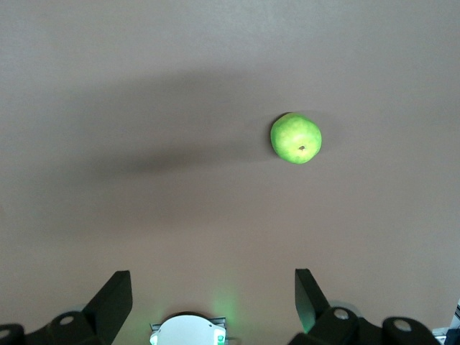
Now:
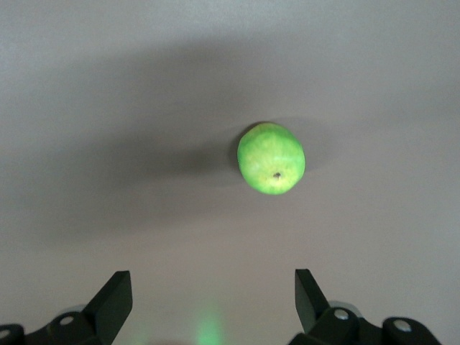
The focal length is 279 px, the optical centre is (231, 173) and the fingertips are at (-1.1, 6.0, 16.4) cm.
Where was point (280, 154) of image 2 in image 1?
[305, 132]
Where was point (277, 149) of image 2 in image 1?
[303, 128]
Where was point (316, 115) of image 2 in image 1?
[329, 109]
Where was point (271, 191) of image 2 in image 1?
[296, 160]
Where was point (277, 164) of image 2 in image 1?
[302, 139]
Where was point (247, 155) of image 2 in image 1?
[281, 132]
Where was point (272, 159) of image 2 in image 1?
[300, 135]
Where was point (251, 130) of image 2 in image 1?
[283, 117]
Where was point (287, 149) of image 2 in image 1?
[310, 129]
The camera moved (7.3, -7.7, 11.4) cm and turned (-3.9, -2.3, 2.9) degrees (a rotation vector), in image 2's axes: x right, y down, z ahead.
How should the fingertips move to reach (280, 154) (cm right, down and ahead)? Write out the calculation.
Match in image 1: (305, 132)
Lens distortion: small
With the camera's turn undone = (305, 132) rotated by (3.9, 2.3, -2.9) degrees = (315, 108)
Shift in y = 108 − 154 = -46 px
Pixels from centre = 108 − 173 = -65 px
Depth = (focal length × move down − pixels from centre × move ahead) ÷ shift = (279 × (-7.7) − (-65) × 11.4) ÷ (-46) = (-2148.3 − (-741)) ÷ (-46) = -1407.3 ÷ (-46) = 30.6 cm
Right of the camera = (x − centre x) × depth ÷ focal length = (280 − 231) × 30.6 ÷ 279 = 5.4 cm
Down from the camera = (y − centre y) × depth ÷ focal length = (154 − 173) × 30.6 ÷ 279 = -2.1 cm
From the fingertips = (right, down, depth) − fingertips = (5.4, -2.1, 30.6) − (-1.1, 6.0, 16.4) = (6.5, -8.1, 14.2) cm
Between the fingers? no
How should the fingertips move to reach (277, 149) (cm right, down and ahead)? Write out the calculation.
Match in image 1: (303, 128)
Lens distortion: small
With the camera's turn undone = (303, 128) rotated by (3.9, 2.3, -2.9) degrees = (313, 104)
Shift in y = 104 − 149 = -45 px
Pixels from centre = 104 − 173 = -69 px
Depth = (focal length × move down − pixels from centre × move ahead) ÷ shift = (279 × (-7.7) − (-69) × 11.4) ÷ (-45) = (-2148.3 − (-786.6)) ÷ (-45) = -1361.7 ÷ (-45) = 30.3 cm
Right of the camera = (x − centre x) × depth ÷ focal length = (277 − 231) × 30.3 ÷ 279 = 5.0 cm
Down from the camera = (y − centre y) × depth ÷ focal length = (149 − 173) × 30.3 ÷ 279 = -2.6 cm
From the fingertips = (right, down, depth) − fingertips = (5.0, -2.6, 30.3) − (-1.1, 6.0, 16.4) = (6.1, -8.6, 13.9) cm
Between the fingers? no
